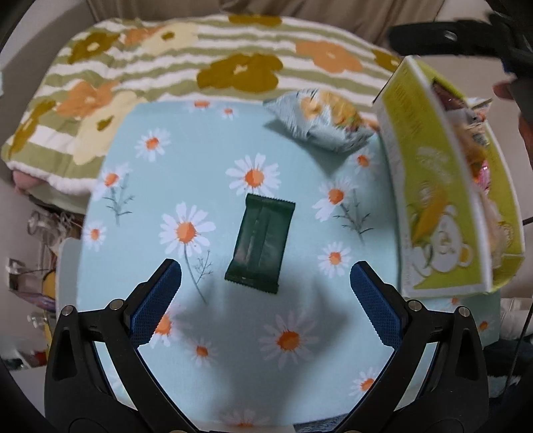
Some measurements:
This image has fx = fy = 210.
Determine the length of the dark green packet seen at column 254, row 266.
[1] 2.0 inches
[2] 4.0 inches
[2] 4.0 inches
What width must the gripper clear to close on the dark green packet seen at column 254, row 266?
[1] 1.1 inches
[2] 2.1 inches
[2] 2.1 inches
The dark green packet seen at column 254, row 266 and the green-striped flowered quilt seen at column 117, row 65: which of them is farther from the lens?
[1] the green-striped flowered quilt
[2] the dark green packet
[1] the green-striped flowered quilt
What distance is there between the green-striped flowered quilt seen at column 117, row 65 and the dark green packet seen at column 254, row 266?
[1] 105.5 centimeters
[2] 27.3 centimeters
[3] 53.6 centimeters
[1] 105.5 centimeters
